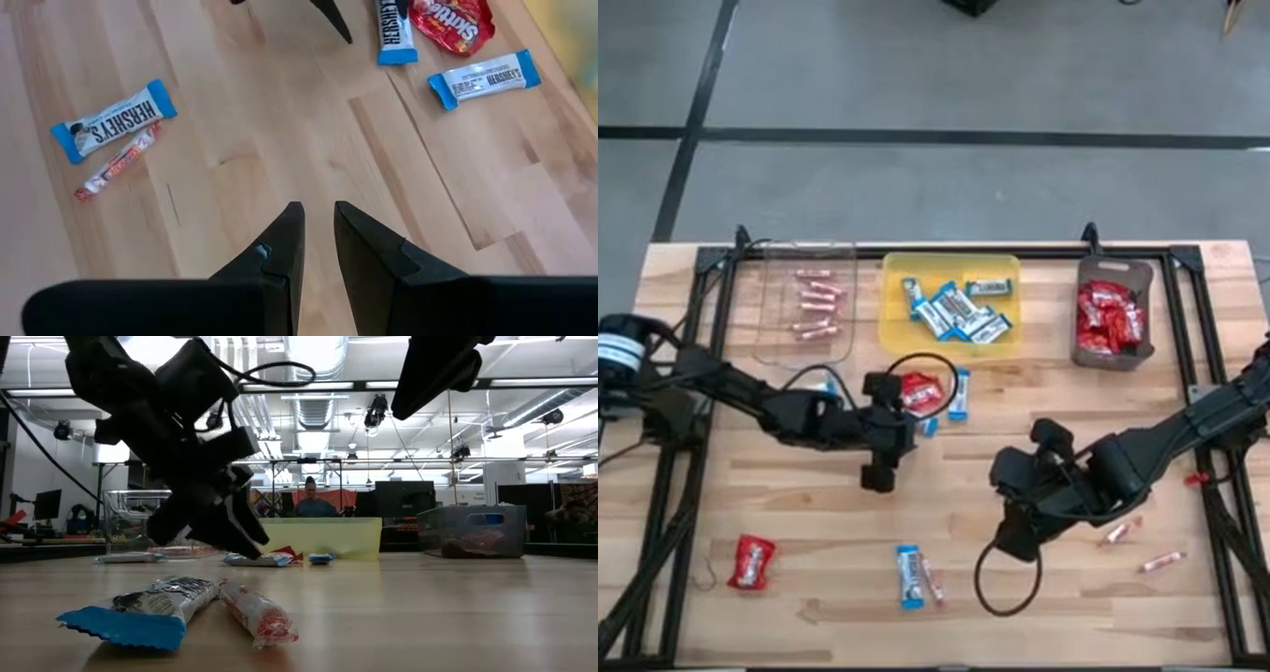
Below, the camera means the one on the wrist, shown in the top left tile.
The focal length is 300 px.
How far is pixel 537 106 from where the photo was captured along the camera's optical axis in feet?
0.87

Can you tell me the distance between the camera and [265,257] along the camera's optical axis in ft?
0.22

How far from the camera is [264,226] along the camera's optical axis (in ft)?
0.79

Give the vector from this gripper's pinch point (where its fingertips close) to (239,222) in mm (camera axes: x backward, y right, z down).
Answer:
(-132, -56, 26)

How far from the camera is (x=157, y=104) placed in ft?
0.82

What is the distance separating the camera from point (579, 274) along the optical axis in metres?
0.24

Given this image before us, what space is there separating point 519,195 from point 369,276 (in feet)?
0.79

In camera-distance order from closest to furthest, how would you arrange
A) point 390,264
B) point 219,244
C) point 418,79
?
point 390,264 → point 219,244 → point 418,79

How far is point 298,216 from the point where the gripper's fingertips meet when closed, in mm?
21

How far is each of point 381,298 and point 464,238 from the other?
0.21 metres

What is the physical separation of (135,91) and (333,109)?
17.2 cm

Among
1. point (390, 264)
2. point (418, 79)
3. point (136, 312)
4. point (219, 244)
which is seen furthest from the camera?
point (418, 79)

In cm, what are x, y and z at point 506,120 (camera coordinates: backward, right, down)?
(-26.2, 18.3, -4.0)

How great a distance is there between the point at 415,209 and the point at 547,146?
0.13 meters

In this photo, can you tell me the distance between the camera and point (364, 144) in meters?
0.26

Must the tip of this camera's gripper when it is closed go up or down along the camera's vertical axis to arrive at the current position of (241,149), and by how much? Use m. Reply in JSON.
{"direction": "up", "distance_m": 0.032}

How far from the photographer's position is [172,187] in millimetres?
246

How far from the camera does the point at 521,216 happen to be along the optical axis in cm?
24.5

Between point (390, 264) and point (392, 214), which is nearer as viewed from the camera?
point (390, 264)

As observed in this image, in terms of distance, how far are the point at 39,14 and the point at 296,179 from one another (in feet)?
0.92

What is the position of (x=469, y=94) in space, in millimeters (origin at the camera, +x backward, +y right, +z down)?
(-255, 146, -60)

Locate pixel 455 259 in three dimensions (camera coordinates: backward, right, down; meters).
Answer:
(-0.237, 0.125, 0.074)

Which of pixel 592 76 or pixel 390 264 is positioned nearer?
pixel 390 264

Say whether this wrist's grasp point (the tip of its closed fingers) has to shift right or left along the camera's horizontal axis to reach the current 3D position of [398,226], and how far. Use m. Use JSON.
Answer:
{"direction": "right", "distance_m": 0.070}

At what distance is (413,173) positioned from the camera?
251mm

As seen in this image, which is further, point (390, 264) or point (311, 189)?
point (311, 189)

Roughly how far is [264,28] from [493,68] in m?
0.20
